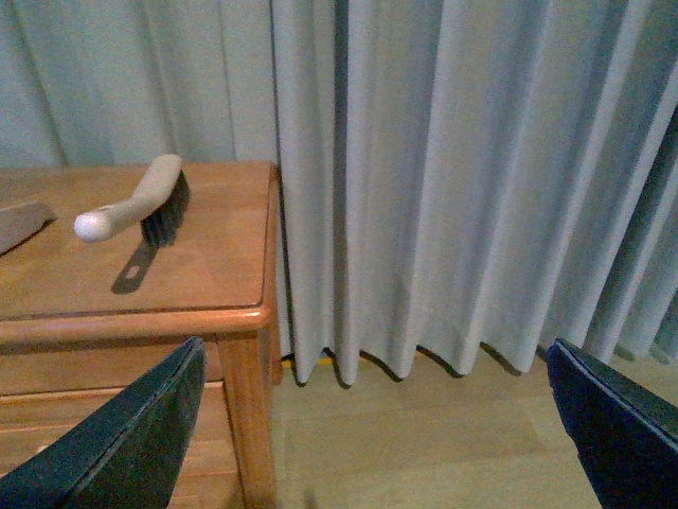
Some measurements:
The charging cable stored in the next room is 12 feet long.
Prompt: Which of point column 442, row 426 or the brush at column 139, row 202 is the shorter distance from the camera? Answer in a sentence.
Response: Of point column 442, row 426 and the brush at column 139, row 202, the camera is closer to the brush at column 139, row 202.

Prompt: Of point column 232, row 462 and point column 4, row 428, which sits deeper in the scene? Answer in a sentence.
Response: Out of point column 232, row 462 and point column 4, row 428, the one further from the camera is point column 232, row 462.

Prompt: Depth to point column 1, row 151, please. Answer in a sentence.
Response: Measured from the camera, point column 1, row 151 is 64.0 cm away.

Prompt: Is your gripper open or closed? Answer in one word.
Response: Open

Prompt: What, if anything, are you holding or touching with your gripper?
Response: I'm not holding or touching anything.

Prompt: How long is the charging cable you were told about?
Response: 12 feet

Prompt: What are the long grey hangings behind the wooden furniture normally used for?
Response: Blocking light and giving privacy

